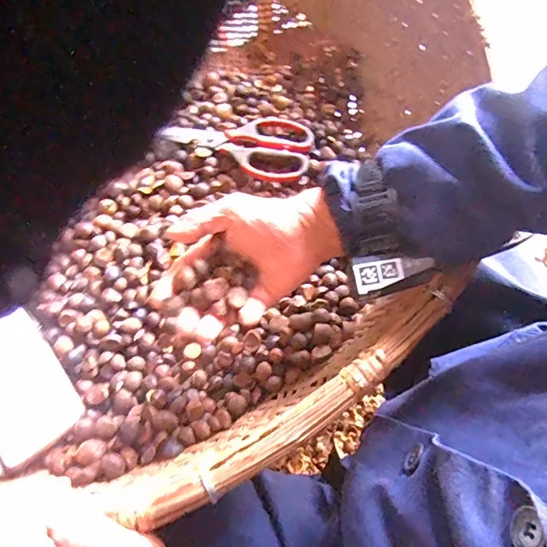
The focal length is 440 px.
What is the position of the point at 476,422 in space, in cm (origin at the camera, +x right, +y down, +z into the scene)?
(12.7, 9.3, 27.5)

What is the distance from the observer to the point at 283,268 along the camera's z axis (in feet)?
1.216

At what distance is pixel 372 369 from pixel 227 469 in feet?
0.420

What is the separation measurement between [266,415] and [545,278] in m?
0.350

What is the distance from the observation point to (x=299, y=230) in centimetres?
36.4

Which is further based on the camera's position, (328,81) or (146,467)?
(328,81)

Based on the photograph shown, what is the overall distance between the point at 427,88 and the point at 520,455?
18.26 inches

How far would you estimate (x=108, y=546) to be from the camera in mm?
283

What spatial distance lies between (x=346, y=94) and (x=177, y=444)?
492mm

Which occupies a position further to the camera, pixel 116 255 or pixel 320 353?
pixel 116 255

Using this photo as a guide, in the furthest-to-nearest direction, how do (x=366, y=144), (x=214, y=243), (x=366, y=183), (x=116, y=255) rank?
(x=366, y=144), (x=116, y=255), (x=214, y=243), (x=366, y=183)

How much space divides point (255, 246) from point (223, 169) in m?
0.219

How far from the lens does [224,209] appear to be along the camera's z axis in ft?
1.184

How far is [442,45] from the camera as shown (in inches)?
20.80

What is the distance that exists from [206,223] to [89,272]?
0.645 feet

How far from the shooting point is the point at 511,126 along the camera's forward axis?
1.002 ft

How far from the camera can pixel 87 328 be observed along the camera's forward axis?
458mm

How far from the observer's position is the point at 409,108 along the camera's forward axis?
571mm

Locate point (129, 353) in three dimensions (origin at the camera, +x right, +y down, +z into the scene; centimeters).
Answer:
(-15.2, 8.5, 46.4)

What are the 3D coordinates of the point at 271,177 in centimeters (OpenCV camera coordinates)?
(-0.3, -11.9, 54.3)

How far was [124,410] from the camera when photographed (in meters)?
0.438

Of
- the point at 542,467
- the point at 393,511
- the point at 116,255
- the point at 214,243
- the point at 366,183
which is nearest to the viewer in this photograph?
the point at 542,467

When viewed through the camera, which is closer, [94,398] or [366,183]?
[366,183]
